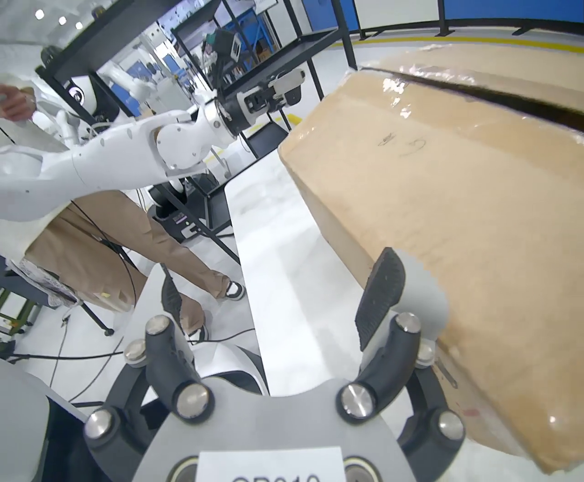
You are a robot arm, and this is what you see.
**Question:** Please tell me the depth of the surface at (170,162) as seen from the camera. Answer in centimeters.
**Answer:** Roughly 39.6cm.

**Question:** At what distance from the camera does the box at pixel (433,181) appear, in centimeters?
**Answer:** Roughly 12.8cm.

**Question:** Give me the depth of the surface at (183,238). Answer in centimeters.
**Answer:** Roughly 167.9cm.

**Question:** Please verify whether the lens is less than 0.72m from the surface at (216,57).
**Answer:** Yes.

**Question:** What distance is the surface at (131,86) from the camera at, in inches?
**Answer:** Roughly 43.9in.

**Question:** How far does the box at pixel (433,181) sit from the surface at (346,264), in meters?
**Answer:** Roughly 0.175m.

